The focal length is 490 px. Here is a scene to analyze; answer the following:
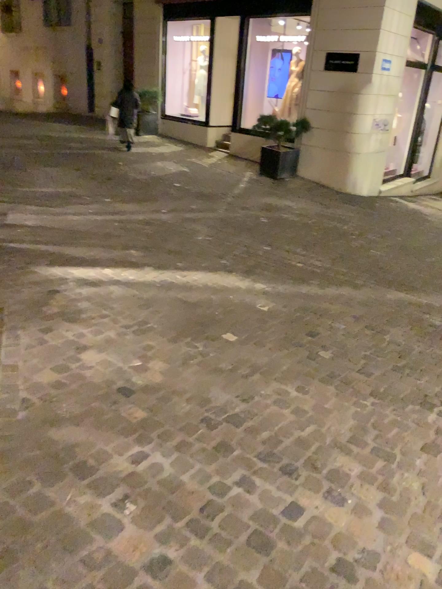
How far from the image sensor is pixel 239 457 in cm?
205

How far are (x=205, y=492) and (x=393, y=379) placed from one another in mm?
1575

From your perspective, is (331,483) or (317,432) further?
(317,432)

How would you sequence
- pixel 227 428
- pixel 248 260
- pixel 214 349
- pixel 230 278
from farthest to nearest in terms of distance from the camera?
pixel 248 260
pixel 230 278
pixel 214 349
pixel 227 428

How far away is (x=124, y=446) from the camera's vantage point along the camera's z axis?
2012mm

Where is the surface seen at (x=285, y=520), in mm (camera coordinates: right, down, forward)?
(234, 829, 1752)

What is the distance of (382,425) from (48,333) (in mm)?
1909

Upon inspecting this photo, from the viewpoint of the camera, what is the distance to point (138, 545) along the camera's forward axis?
156 centimetres

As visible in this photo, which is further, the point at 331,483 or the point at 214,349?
the point at 214,349

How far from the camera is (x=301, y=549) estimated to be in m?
1.64

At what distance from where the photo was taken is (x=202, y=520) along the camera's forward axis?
1.70 m

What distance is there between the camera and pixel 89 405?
226cm

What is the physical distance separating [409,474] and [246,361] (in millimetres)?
1093

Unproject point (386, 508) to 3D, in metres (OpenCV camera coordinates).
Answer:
(0.64, 0.85, 1.88)

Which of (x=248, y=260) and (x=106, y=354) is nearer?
(x=106, y=354)

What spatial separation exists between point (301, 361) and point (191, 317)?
2.72ft

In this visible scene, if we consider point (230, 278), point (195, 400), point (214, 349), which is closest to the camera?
point (195, 400)

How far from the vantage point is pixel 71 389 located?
7.75 ft

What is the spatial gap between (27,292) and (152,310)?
0.87 m

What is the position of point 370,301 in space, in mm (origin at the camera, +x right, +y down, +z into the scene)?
(1299, 115, 4230)

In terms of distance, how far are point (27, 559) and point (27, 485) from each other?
1.02 feet

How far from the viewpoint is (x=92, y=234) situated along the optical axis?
4832 mm

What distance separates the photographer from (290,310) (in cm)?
377
